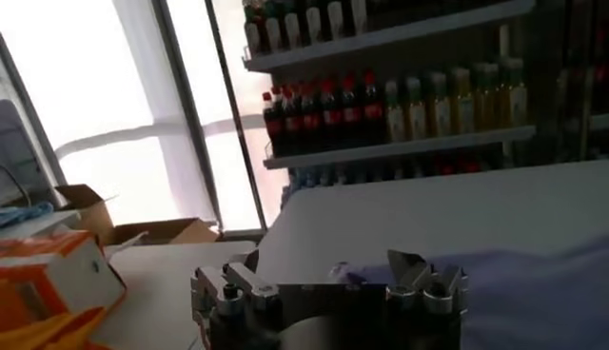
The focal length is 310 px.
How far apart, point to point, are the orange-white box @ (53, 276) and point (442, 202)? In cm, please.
Roughly 47.8 centimeters.
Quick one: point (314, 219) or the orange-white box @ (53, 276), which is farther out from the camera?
Point (314, 219).
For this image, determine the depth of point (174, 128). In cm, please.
Roughly 197.4 centimeters.
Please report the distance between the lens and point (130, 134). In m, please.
Roughly 2.052 meters.
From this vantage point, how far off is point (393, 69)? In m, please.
Roughly 1.297 meters.
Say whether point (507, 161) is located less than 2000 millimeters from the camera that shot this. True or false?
True.
